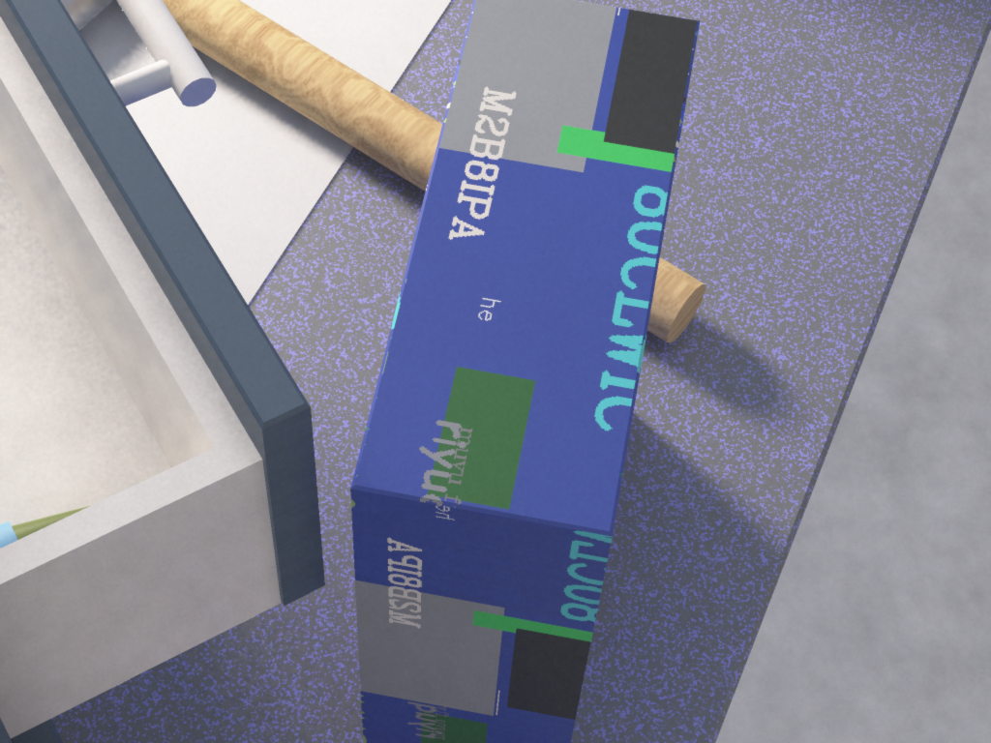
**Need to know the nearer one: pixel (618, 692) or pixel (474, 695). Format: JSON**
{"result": "pixel (474, 695)"}

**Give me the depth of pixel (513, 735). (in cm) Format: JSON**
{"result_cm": 56.1}

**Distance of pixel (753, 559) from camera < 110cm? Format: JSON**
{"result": true}

